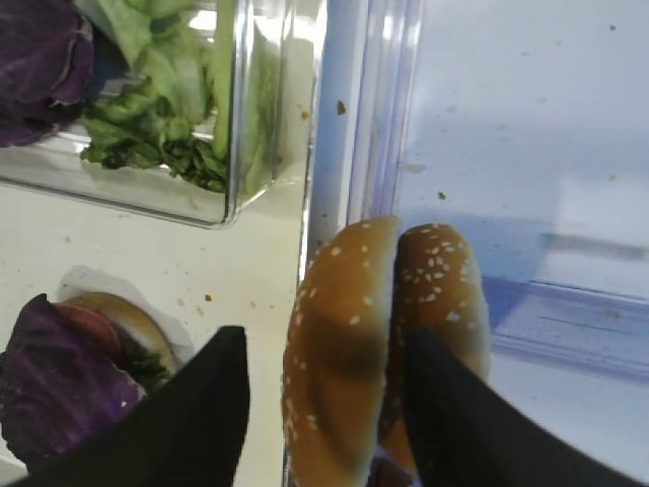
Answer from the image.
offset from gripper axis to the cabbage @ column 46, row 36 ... left 12 cm and up 7 cm
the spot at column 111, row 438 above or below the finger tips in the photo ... below
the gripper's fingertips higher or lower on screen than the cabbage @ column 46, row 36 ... lower
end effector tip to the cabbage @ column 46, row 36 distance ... 19 cm
